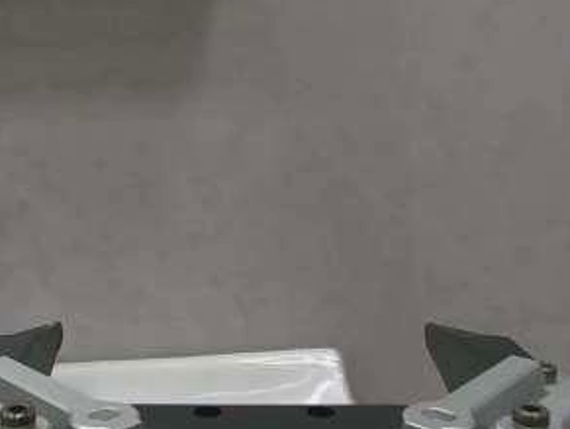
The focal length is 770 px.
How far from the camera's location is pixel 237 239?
0.704 meters

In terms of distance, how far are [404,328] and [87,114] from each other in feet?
1.161

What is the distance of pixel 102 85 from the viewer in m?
0.672

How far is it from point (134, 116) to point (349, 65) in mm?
203

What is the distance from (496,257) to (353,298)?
14.1cm

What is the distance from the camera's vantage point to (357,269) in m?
0.723

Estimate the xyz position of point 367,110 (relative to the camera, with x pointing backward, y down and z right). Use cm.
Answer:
(-71.1, -9.7, 7.5)

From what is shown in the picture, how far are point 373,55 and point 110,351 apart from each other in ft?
1.191

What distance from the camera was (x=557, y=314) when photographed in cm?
75.5

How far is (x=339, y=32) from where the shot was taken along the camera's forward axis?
0.701m

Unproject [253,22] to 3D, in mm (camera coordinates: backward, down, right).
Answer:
(-688, -176, -29)

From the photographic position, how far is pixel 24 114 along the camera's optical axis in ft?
2.177

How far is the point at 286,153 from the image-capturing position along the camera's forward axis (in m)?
0.703

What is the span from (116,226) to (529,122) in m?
0.397

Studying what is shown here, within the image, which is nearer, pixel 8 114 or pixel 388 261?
pixel 8 114

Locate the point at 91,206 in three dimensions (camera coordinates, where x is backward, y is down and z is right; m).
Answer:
(-0.680, -0.007, -0.176)

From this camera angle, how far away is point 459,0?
715 millimetres

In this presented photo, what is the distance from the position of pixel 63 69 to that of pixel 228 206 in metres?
0.194

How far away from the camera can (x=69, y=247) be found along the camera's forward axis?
0.680 meters
